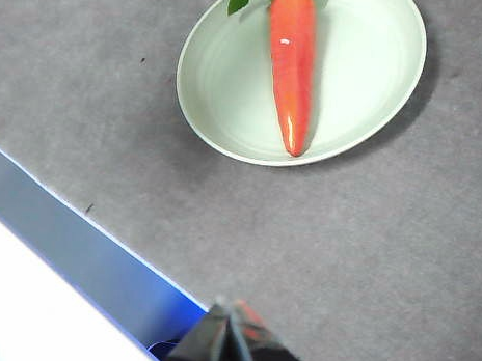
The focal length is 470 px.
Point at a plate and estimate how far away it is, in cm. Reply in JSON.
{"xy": [370, 26], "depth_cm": 39.0}
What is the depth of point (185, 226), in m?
0.38
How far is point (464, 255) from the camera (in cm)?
30.8
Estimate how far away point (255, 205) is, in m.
0.37
